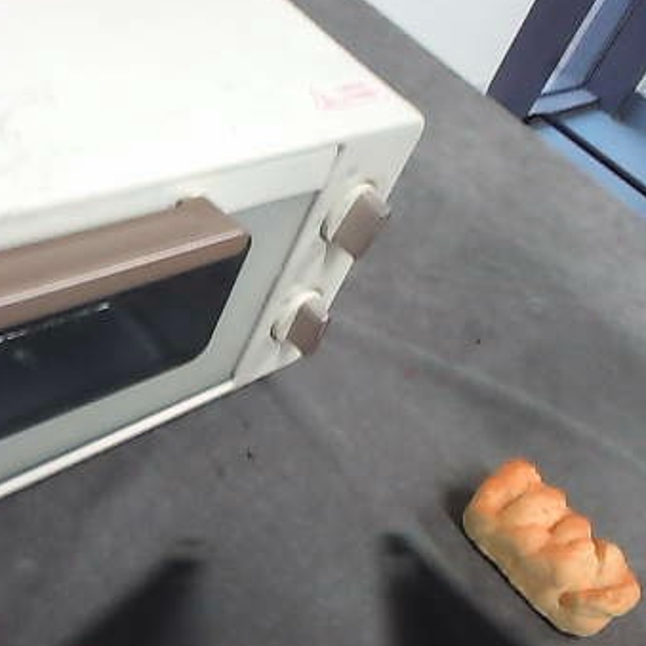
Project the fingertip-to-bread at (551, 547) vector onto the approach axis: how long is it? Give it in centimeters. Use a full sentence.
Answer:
Projected onto the approach axis, the distance from the fingertips to the bread at (551, 547) comes to 31.9 cm.
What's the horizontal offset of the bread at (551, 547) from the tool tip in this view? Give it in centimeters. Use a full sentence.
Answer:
Measured left/right from the fingertips, the bread at (551, 547) sits 14.4 cm to the right.
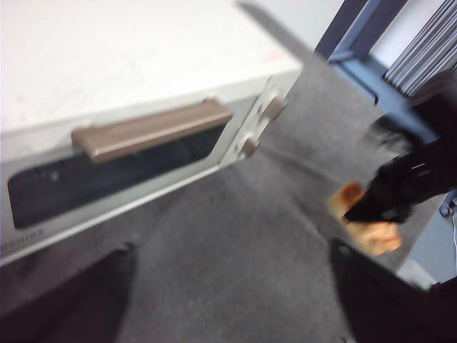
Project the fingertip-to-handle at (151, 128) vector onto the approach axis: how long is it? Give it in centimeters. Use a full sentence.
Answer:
Projected onto the approach axis, the distance from the fingertips to the handle at (151, 128) comes to 13.4 cm.
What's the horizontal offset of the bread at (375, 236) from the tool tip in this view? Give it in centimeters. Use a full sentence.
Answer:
Measured left/right from the fingertips, the bread at (375, 236) sits 19.3 cm to the right.
